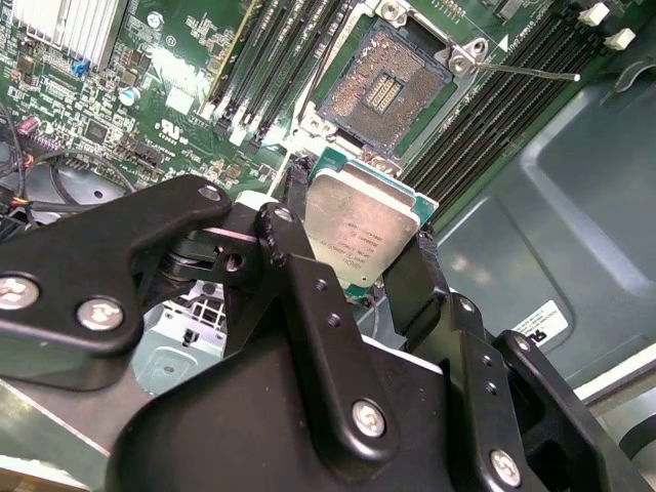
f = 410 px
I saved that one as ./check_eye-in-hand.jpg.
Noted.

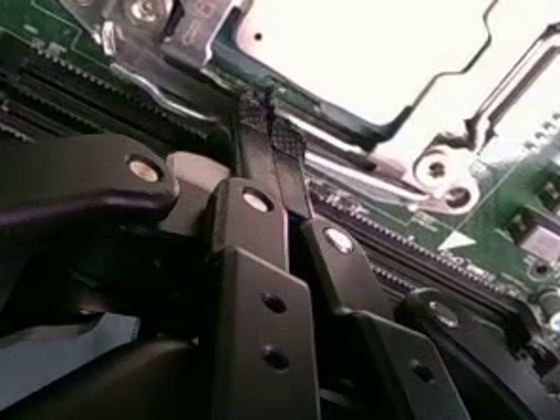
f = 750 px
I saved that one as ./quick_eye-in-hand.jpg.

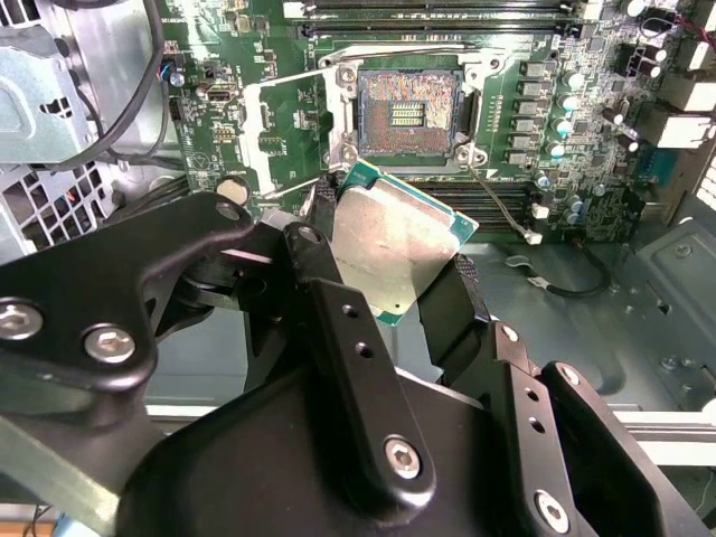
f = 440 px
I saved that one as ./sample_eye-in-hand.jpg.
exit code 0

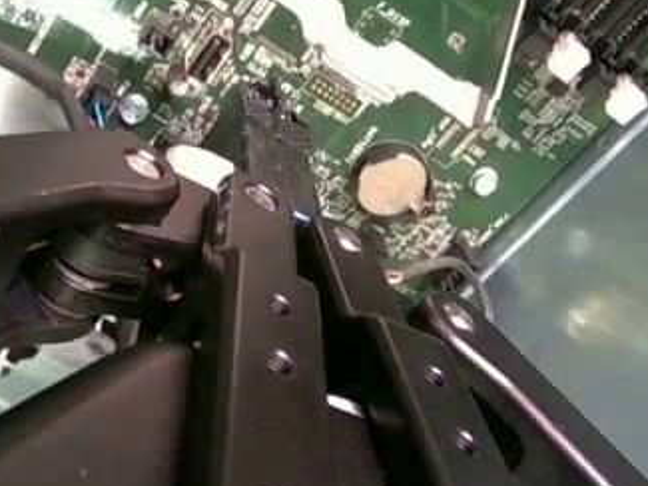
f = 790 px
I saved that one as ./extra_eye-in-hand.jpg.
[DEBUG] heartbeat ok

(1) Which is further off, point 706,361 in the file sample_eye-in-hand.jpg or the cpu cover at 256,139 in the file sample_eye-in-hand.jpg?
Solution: the cpu cover at 256,139 in the file sample_eye-in-hand.jpg
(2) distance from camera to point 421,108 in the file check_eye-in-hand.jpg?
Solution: about 0.231 metres
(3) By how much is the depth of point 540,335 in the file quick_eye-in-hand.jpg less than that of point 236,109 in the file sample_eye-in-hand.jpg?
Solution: 0.079 metres
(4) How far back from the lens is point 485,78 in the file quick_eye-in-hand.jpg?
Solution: about 0.153 metres
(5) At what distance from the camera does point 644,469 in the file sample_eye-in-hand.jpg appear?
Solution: about 0.088 metres
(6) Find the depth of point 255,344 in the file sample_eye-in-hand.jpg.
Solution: about 0.109 metres
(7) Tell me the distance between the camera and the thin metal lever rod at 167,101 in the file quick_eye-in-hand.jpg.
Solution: about 0.153 metres
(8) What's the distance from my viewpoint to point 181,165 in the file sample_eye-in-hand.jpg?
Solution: about 0.302 metres
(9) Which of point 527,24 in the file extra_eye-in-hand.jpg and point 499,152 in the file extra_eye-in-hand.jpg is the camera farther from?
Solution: point 499,152 in the file extra_eye-in-hand.jpg
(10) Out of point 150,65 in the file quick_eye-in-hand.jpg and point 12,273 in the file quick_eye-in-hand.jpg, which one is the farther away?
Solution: point 150,65 in the file quick_eye-in-hand.jpg
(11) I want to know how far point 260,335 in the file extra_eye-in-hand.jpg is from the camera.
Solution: about 0.088 metres
